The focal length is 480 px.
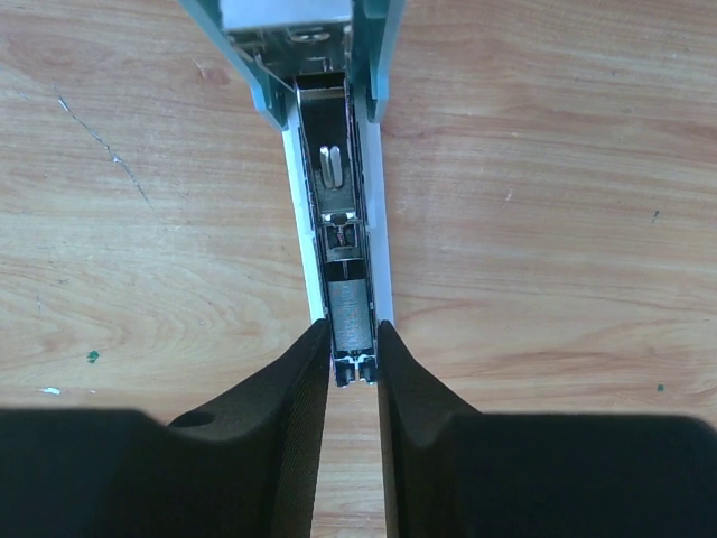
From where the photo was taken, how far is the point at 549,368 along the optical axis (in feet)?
0.650

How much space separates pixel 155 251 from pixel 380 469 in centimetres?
13.5

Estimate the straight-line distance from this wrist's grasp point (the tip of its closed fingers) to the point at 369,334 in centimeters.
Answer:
0.5

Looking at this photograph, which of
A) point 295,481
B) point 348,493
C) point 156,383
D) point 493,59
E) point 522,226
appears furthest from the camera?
point 348,493

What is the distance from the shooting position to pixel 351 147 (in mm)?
123

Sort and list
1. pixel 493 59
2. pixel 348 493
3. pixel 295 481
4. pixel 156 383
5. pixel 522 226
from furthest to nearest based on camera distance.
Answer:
1. pixel 348 493
2. pixel 156 383
3. pixel 522 226
4. pixel 493 59
5. pixel 295 481

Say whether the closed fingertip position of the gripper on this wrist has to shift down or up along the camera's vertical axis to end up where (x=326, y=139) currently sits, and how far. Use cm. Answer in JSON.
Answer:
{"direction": "up", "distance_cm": 5.1}

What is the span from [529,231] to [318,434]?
0.337 ft

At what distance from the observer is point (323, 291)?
14.5cm

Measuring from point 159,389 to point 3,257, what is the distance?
73 mm

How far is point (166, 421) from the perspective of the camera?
0.202m

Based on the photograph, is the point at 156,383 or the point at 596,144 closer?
the point at 596,144

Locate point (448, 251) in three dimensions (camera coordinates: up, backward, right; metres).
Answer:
(0.006, -0.174, 0.033)

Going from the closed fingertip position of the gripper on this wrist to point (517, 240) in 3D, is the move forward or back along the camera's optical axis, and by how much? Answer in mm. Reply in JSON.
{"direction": "forward", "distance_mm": 24}

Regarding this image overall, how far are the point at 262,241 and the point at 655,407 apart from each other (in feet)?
0.605

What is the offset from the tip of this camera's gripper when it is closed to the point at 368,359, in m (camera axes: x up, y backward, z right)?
(-0.010, -0.003, 0.005)

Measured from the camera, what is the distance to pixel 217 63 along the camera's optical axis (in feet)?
0.479

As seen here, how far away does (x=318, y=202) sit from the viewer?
0.426ft

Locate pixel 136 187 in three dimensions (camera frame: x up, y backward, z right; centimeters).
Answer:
(2.7, -16.1, -7.4)

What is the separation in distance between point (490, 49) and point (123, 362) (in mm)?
174

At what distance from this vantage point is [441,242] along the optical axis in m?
0.173

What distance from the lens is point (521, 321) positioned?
0.188m

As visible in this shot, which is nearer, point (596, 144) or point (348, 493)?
point (596, 144)

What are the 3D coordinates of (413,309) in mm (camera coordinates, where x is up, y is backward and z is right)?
(-16, -184, 21)

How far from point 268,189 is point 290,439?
0.101 metres

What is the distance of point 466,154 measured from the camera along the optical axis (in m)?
0.160

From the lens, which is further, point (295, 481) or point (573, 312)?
point (573, 312)
